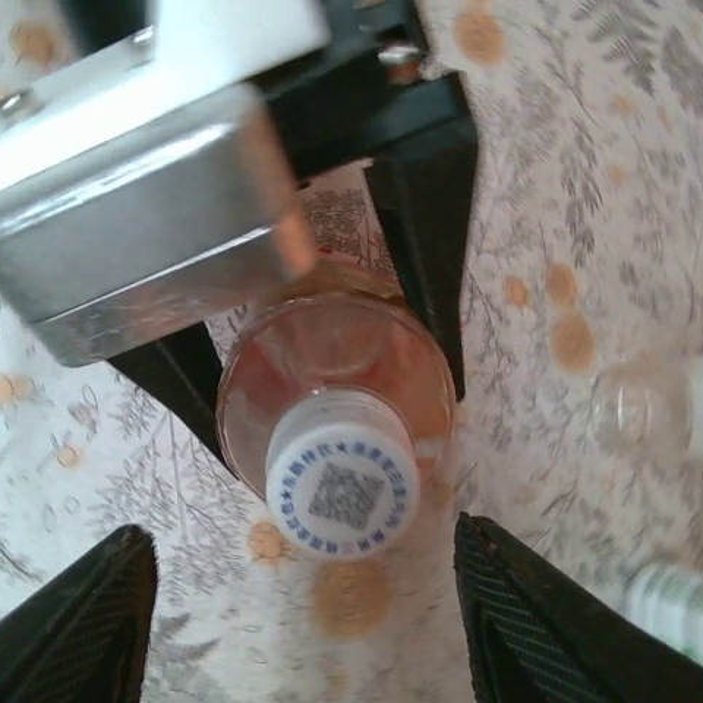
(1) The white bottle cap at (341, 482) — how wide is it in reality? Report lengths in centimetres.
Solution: Roughly 3.0 cm.
